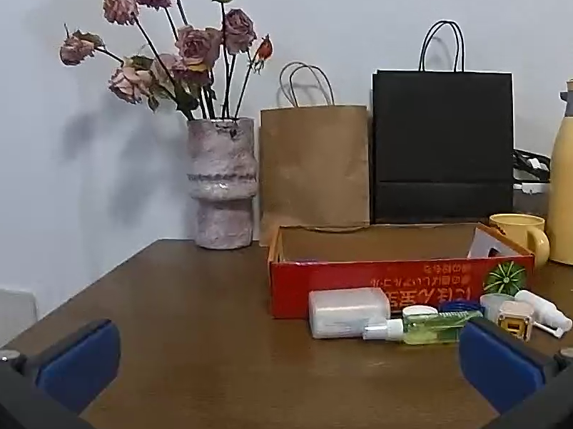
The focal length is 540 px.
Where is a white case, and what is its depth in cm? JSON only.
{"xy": [346, 313], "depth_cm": 55.2}
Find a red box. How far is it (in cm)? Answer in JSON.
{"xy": [366, 279], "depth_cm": 60.9}
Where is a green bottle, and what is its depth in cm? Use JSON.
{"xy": [427, 327], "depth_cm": 53.3}
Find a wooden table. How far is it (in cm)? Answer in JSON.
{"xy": [188, 400], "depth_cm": 42.6}
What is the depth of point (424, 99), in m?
0.909
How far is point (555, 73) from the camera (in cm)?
97.8
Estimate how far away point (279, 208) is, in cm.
100.5
